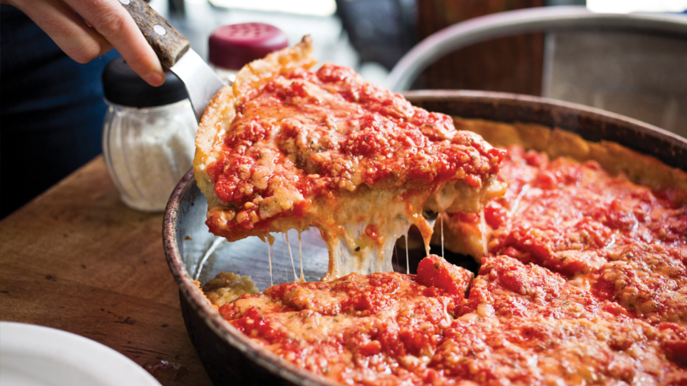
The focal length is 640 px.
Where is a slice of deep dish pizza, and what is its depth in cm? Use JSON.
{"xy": [333, 160], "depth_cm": 34.4}
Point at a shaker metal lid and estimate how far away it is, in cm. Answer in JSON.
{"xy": [138, 88], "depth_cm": 40.0}
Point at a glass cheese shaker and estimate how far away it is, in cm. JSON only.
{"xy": [146, 136], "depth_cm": 42.3}
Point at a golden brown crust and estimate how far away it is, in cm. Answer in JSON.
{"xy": [228, 107], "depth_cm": 37.3}
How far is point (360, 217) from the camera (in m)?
0.36
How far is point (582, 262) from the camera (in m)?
0.36
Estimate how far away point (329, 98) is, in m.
0.39
